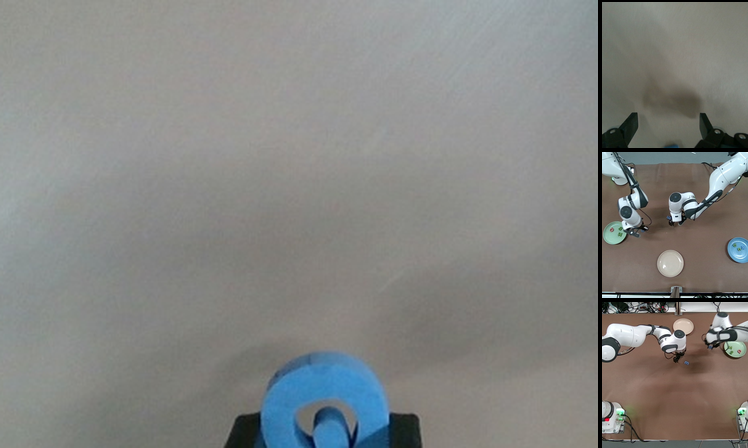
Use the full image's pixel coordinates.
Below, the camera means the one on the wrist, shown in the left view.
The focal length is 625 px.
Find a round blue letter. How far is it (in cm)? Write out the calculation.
Position in the image: (322, 417)
Edges: (261, 418), (388, 418)
Size in pixels = 388 − 261 = 127 px
Actual size ≈ 3.0 cm
Depth = focal length × actual size ÷ size in pixels = 625 × 3.0 ÷ 127 = 14.8 cm
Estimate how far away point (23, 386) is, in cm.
20.6
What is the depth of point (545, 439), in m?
0.213
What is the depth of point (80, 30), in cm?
18.8
